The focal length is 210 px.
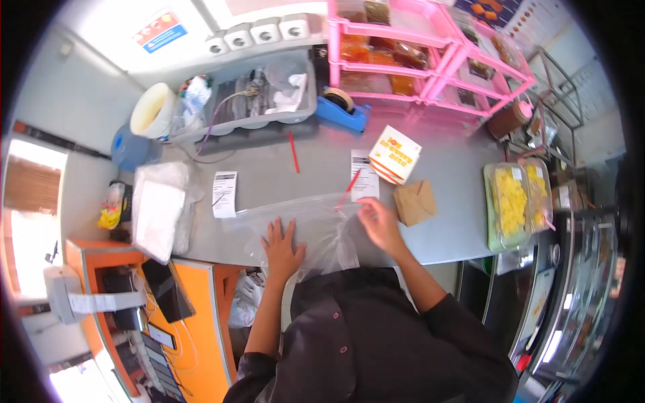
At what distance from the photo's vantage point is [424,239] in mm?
562

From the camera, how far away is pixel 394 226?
417 millimetres

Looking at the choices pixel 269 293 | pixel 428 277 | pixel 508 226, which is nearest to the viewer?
pixel 428 277

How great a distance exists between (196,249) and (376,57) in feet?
2.658

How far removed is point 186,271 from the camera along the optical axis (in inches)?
22.86

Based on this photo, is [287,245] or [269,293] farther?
[287,245]

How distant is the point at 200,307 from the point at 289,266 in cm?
38.4

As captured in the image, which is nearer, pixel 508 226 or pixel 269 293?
pixel 269 293

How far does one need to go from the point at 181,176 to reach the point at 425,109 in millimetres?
920

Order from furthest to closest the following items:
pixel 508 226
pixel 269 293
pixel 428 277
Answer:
1. pixel 508 226
2. pixel 269 293
3. pixel 428 277

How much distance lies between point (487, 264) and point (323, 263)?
3.999ft

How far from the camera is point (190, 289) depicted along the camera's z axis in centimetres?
57.3

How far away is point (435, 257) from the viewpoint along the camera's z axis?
53.4 cm

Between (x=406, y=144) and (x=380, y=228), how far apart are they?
0.770 feet

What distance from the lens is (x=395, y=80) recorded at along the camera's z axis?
57.1 cm

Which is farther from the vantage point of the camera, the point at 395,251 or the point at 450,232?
the point at 450,232

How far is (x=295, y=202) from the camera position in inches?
23.72

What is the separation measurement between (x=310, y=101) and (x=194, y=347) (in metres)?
0.946

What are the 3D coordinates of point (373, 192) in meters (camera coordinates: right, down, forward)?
(0.160, -0.037, 0.564)

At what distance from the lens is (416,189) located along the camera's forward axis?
1.611 feet

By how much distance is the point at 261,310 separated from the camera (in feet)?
1.374

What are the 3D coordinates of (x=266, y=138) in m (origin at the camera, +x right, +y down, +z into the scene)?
(-0.173, -0.234, 0.681)

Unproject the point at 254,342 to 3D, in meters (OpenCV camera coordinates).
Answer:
(-0.135, 0.302, 0.367)
